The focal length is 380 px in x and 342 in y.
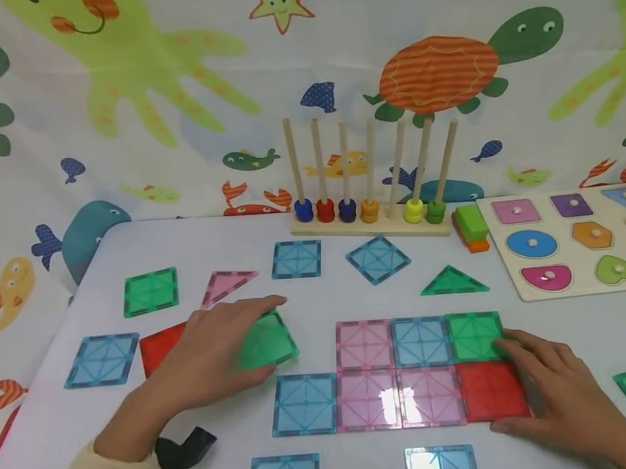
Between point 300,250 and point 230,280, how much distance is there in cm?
11.8

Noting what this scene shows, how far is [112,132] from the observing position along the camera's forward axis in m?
0.552

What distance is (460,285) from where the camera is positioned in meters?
0.536

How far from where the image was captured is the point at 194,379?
37.0 centimetres

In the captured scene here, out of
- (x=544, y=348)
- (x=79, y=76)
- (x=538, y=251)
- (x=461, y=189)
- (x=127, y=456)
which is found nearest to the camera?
(x=127, y=456)

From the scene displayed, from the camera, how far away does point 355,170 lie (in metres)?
0.576

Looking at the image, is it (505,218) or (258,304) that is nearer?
(258,304)

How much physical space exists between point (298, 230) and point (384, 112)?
25.1cm

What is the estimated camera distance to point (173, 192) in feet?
2.121

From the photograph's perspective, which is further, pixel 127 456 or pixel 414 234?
pixel 414 234

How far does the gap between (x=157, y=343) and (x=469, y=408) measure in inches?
16.44

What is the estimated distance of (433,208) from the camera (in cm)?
58.7

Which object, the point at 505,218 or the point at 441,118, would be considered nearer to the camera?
the point at 441,118

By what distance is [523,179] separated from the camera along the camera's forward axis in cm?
60.1

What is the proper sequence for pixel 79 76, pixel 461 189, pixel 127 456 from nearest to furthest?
pixel 127 456 < pixel 79 76 < pixel 461 189

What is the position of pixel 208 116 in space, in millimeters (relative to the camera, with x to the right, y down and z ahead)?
(-135, -171, 522)

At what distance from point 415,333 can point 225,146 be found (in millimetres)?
396

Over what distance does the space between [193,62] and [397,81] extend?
240 mm

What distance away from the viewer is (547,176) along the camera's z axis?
59.7 cm

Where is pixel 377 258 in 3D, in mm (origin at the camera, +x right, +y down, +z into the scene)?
(101, 43, 588)

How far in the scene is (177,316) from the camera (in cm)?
56.8

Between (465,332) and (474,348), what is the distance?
0.085 ft

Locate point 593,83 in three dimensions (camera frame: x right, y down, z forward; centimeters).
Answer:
(36.1, -21.7, 45.7)
